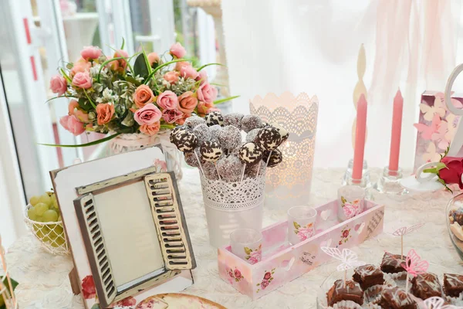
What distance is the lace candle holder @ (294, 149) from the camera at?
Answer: about 122.4 centimeters
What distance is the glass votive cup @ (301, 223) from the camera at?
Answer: about 107.2 centimeters
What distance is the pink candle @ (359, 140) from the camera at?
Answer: about 127.4 centimeters
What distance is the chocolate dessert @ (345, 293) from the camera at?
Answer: about 91.7 centimeters
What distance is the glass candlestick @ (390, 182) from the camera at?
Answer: about 131.3 centimeters
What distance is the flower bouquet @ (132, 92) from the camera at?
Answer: about 118.7 centimeters
